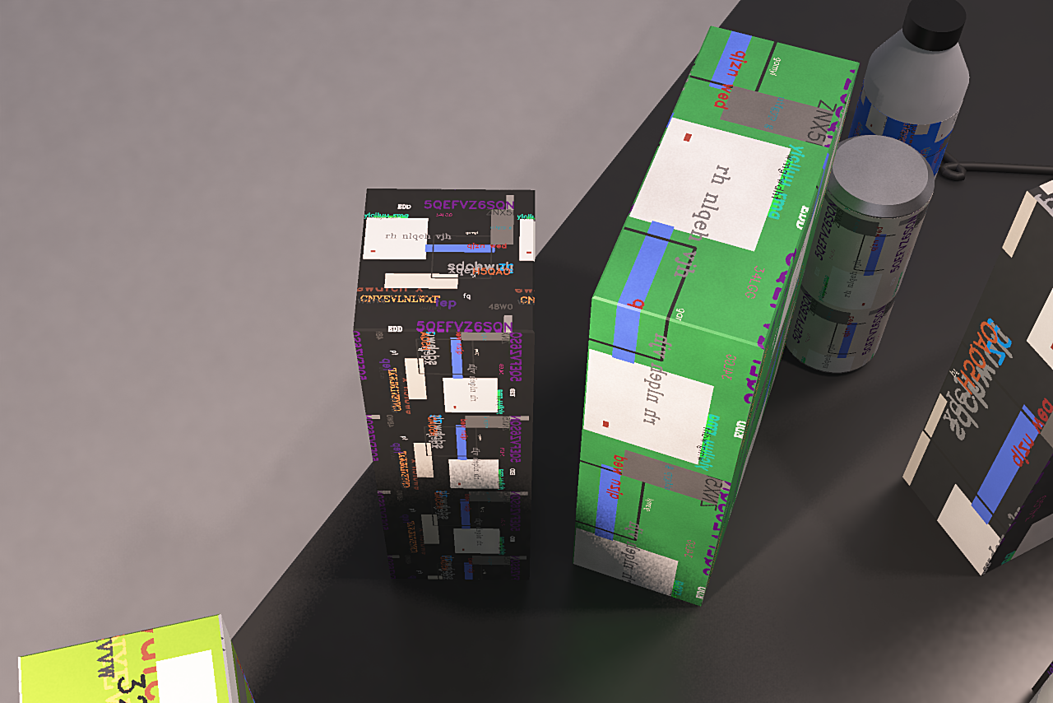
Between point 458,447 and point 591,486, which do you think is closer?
point 458,447

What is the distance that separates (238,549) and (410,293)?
97.7cm

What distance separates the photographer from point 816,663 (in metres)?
0.66

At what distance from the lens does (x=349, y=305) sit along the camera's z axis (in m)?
1.64

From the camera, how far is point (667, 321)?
51.6 centimetres

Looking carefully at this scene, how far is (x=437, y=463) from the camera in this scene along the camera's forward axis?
59.9cm

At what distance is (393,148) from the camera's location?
5.851ft

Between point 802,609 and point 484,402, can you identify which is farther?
point 802,609

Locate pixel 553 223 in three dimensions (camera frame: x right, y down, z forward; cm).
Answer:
(3.2, -15.5, 171.2)

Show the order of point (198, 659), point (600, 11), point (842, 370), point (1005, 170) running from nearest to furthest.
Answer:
point (198, 659) < point (842, 370) < point (1005, 170) < point (600, 11)

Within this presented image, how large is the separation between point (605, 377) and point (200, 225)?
123.5 cm

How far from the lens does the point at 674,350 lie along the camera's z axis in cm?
52.8

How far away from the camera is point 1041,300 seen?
566 millimetres

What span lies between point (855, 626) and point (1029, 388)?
0.495 ft

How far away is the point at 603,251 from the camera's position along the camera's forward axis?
0.81m

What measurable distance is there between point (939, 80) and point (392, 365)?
1.206 ft

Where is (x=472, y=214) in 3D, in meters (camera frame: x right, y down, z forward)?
(-0.021, -0.054, 0.557)

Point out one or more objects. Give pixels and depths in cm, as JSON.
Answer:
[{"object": "can", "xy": [859, 252], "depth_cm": 67.6}]
